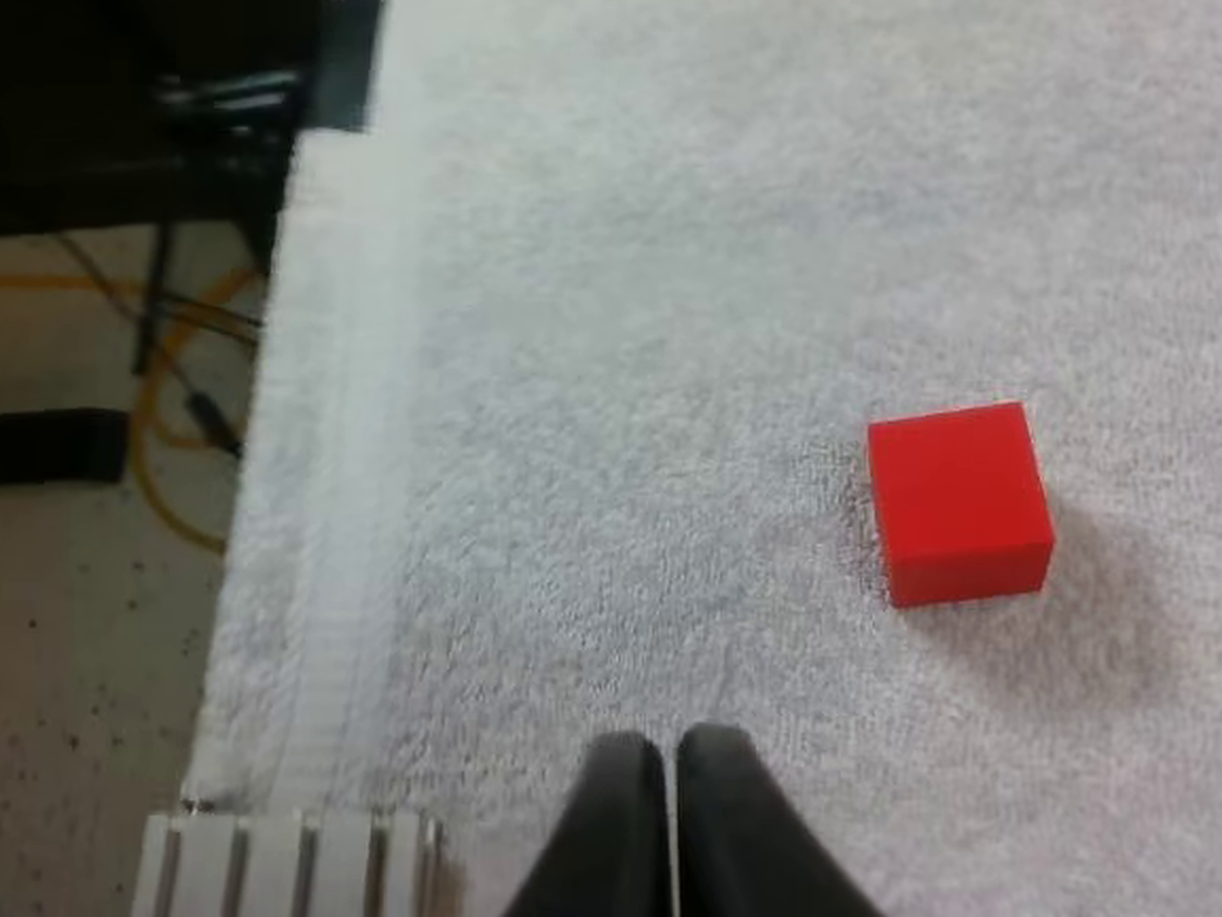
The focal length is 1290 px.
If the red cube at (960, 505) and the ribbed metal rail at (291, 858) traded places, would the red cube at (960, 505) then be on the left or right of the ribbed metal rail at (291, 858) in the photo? Left
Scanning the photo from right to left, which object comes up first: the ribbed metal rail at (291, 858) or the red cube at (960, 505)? The red cube
